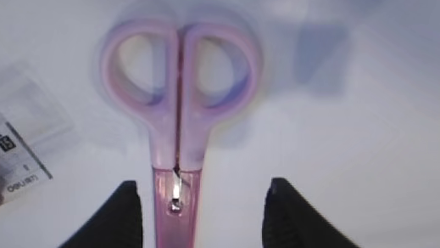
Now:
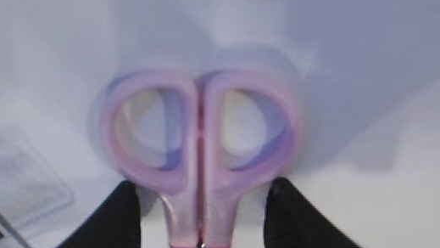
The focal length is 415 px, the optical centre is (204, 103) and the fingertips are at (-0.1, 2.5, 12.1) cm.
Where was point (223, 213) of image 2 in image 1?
[196, 142]
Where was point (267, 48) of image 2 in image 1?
[234, 4]
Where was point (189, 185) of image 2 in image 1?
[169, 117]
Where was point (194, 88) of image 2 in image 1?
[176, 36]
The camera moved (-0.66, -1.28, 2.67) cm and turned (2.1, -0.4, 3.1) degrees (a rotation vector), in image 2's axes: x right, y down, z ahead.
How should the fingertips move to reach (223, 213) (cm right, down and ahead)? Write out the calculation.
Match in image 1: (196, 142)
Lens distortion: small
With the camera's turn undone = (196, 142) rotated by (-2.1, 0.4, -3.1) degrees = (201, 158)
Shift in y = 158 − 213 = -55 px
Pixels from centre = 158 − 103 = 55 px
Depth = (focal length × move down − pixels from centre × move ahead) ÷ shift = (415 × (-1.28) − 55 × 2.67) ÷ (-55) = (-531.2 − 146.85) ÷ (-55) = -678.05 ÷ (-55) = 12.3 cm
Right of the camera = (x − centre x) × depth ÷ focal length = (223 − 204) × 12.3 ÷ 415 = 0.6 cm
Down from the camera = (y − centre y) × depth ÷ focal length = (213 − 103) × 12.3 ÷ 415 = 3.3 cm
Offset = (right, down, depth) − fingertips = (0.6, 3.3, 12.3) − (-0.1, 2.5, 12.1) = (0.7, 0.8, 0.2) cm
Between the fingers? yes
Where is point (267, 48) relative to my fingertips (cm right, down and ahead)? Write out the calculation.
Match in image 1: (234, 4)
Lens distortion: small
With the camera's turn undone = (234, 4) rotated by (-2.1, 0.4, -3.1) degrees = (232, 18)
Shift in x = 232 − 267 = -35 px
Pixels from centre = 232 − 204 = 28 px
Depth = (focal length × move right − pixels from centre × move ahead) ÷ shift = (415 × (-0.66) − 28 × 2.67) ÷ (-35) = (-273.9 − 74.76) ÷ (-35) = -348.66 ÷ (-35) = 10.0 cm
Right of the camera = (x − centre x) × depth ÷ focal length = (267 − 204) × 10.0 ÷ 415 = 1.5 cm
Down from the camera = (y − centre y) × depth ÷ focal length = (48 − 103) × 10.0 ÷ 415 = -1.3 cm
Offset = (right, down, depth) − fingertips = (1.5, -1.3, 10.0) − (-0.1, 2.5, 12.1) = (1.6, -3.8, -2.1) cm
Between the fingers? no
